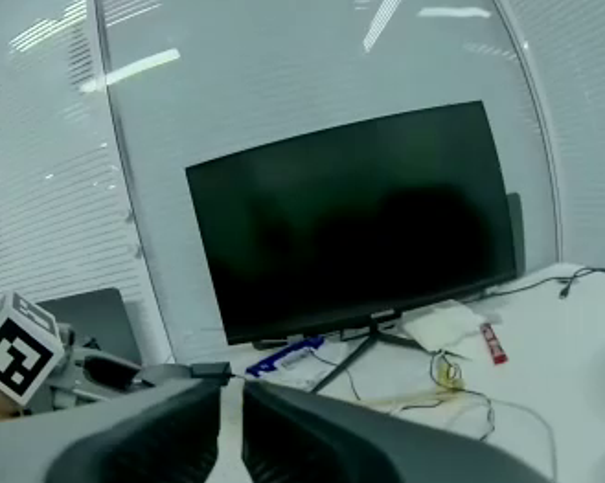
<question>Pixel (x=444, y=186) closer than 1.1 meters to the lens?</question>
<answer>yes</answer>
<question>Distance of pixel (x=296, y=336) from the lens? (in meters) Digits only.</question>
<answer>0.659</answer>
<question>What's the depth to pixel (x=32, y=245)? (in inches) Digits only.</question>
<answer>22.6</answer>
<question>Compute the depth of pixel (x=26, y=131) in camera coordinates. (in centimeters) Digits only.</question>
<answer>54.4</answer>
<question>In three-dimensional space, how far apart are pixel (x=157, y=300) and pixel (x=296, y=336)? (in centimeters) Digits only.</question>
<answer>37.3</answer>
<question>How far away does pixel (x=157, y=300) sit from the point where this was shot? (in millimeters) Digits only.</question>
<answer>646</answer>
